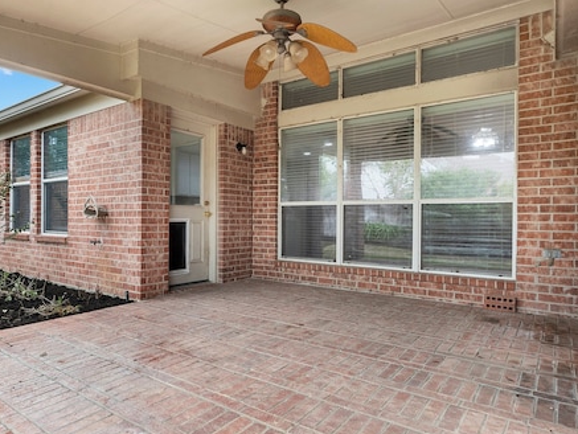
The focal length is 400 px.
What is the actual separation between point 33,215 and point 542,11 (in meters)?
6.80

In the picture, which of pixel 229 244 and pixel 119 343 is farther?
pixel 229 244

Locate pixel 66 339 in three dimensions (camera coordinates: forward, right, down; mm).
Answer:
(3069, -1784, 980)

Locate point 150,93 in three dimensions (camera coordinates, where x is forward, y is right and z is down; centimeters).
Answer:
(447, -164, -146)

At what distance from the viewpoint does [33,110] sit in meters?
5.31

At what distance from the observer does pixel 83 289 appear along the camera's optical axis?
16.4 ft

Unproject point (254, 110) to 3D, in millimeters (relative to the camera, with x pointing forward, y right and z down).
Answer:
(5763, -520, -1571)

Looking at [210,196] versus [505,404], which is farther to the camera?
[210,196]

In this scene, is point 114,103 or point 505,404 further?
point 114,103

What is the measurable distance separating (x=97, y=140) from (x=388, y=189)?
3.72 metres

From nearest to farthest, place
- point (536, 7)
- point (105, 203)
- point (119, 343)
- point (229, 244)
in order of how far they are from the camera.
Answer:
point (119, 343) < point (536, 7) < point (105, 203) < point (229, 244)

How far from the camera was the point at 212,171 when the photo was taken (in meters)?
5.55

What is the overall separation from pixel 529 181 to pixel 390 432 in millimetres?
3223

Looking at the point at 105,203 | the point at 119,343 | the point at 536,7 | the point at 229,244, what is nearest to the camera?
the point at 119,343

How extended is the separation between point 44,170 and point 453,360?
582 centimetres

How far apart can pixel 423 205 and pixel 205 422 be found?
359 centimetres

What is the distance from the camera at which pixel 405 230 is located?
4872 millimetres

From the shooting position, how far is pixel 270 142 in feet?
19.1

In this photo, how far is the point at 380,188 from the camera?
502cm

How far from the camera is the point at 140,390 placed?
7.36ft

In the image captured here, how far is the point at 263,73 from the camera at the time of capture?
3701 millimetres

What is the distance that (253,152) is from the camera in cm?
597

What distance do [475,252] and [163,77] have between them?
401 centimetres
